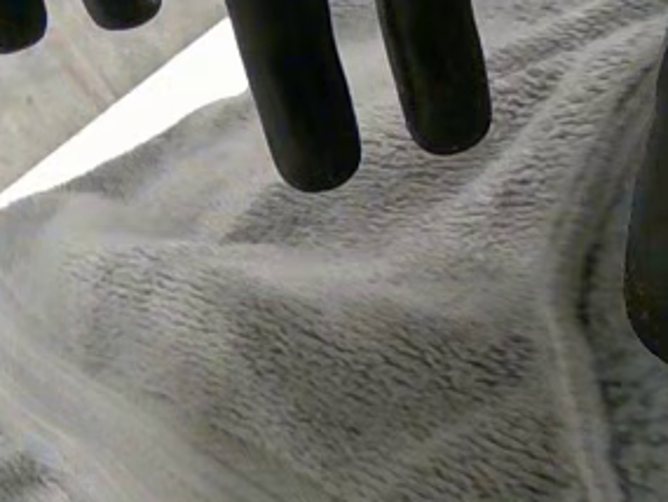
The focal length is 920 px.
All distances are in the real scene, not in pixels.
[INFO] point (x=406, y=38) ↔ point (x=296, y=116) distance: 0.9 in.
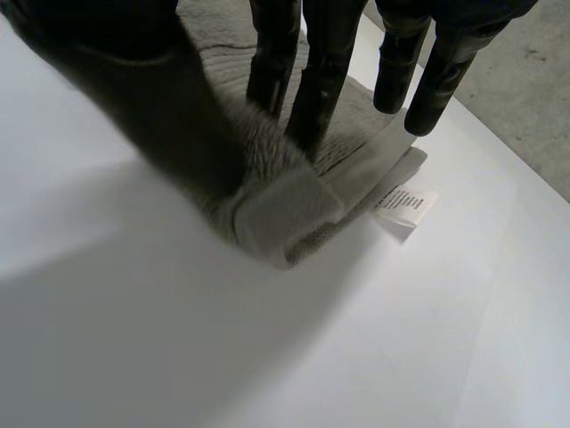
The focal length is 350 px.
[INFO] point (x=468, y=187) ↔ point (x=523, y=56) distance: 13.8 in.
